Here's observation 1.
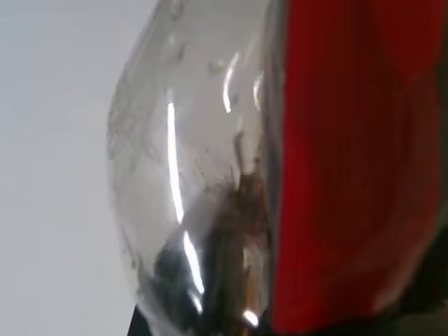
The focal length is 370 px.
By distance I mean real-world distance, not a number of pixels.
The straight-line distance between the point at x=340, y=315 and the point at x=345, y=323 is 3 centimetres.
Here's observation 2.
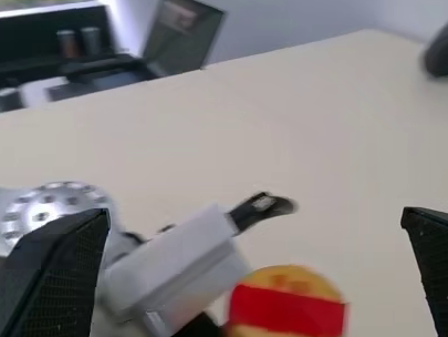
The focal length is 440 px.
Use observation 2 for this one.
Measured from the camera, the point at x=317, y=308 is 10 centimetres away.
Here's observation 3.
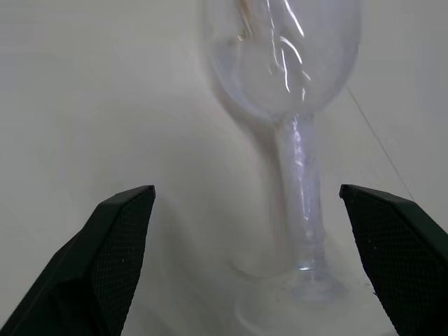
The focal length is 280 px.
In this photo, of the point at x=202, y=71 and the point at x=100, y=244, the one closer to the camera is the point at x=100, y=244.
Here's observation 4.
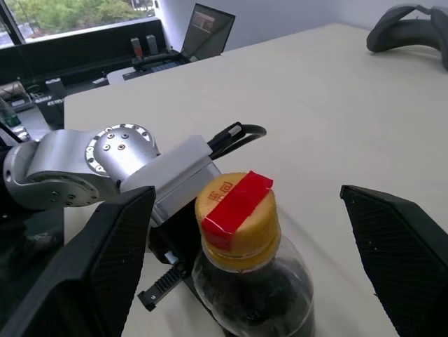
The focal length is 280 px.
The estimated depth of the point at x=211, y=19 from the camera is 98 centimetres.
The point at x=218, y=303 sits 12 centimetres from the camera.
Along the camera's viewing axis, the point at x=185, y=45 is 110 centimetres out.
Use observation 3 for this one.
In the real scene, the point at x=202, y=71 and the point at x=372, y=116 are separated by 14 centimetres, point to point.
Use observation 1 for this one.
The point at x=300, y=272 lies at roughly 13 centimetres from the camera.
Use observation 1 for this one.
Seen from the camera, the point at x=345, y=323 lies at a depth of 6 centimetres.
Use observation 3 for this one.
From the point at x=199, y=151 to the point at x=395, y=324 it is 11 centimetres.
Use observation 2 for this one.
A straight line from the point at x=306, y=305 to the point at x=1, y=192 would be 18 centimetres long.
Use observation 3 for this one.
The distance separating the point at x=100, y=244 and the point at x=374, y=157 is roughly 20 centimetres.
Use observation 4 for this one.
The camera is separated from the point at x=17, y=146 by 24 centimetres.
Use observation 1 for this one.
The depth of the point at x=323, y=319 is 8 centimetres.
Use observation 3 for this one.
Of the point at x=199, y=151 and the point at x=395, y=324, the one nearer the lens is the point at x=395, y=324.
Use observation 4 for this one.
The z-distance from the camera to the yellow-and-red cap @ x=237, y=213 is 10 centimetres.
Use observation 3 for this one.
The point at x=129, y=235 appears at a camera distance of 8 centimetres.
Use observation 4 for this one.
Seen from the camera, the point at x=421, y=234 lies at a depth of 7 centimetres.
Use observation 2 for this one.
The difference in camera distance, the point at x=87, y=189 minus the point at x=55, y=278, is 14 centimetres.
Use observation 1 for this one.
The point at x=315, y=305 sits 9 centimetres from the camera.
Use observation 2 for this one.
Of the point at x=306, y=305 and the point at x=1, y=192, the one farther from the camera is the point at x=1, y=192.
